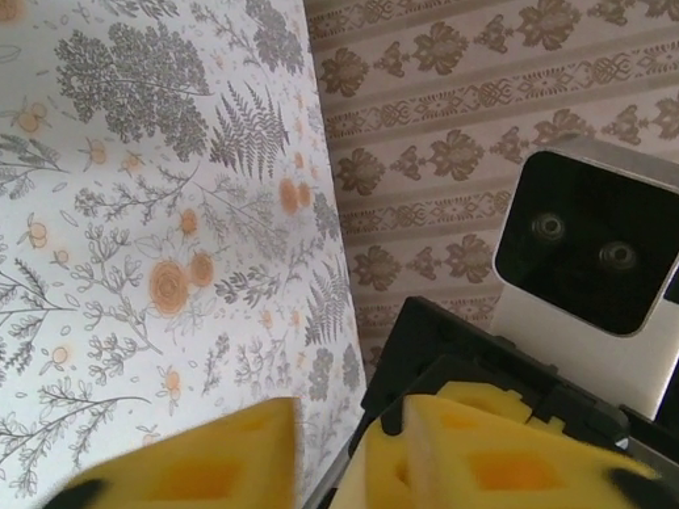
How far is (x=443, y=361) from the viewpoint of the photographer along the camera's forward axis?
13.7 cm

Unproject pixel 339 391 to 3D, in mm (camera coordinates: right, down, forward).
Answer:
(0, 166, 627)

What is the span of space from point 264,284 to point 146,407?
17.9cm

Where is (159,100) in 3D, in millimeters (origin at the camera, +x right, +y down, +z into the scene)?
(-135, -116, 378)

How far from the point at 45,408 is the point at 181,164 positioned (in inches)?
7.76

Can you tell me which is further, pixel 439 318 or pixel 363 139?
pixel 363 139

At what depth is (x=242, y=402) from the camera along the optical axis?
17.36 inches

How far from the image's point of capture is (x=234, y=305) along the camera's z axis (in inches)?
17.49

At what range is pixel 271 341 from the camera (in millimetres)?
494

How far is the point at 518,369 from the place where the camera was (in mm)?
145

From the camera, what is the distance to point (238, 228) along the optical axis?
1.508ft

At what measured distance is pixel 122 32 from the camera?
1.149 feet

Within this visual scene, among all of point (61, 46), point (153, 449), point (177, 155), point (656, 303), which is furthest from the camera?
point (177, 155)

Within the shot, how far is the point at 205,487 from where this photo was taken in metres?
0.074

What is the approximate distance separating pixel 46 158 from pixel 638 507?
316mm

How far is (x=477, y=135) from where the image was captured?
65.7 centimetres

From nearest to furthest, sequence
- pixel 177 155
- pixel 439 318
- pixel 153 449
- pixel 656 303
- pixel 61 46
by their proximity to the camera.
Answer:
pixel 153 449
pixel 656 303
pixel 439 318
pixel 61 46
pixel 177 155

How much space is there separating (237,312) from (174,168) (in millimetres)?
134

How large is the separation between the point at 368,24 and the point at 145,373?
54.4cm

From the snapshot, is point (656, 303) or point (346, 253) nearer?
point (656, 303)

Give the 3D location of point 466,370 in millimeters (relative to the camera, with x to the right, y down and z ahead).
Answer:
(34, 31, 137)

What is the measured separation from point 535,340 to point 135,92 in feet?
1.045

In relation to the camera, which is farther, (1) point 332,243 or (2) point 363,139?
(2) point 363,139
